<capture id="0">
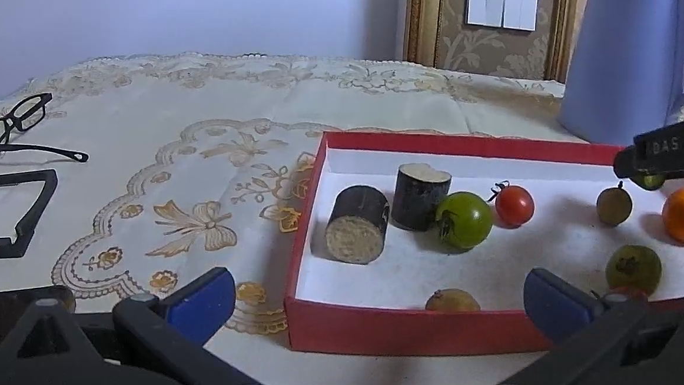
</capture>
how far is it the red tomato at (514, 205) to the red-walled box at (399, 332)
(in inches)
I get 5.6 in.
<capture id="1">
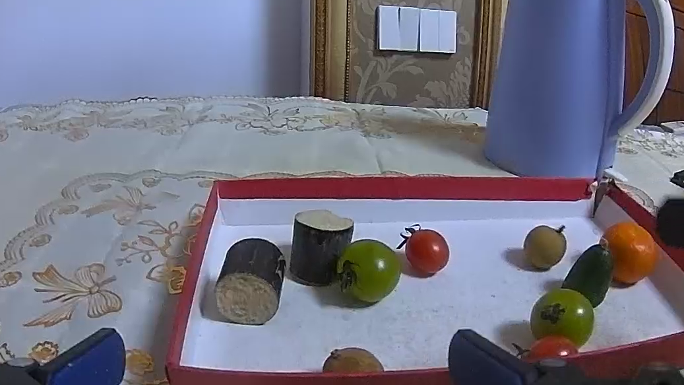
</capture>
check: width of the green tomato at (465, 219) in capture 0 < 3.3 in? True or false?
True
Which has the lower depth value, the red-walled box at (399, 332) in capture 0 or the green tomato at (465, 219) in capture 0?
The red-walled box sits closer.
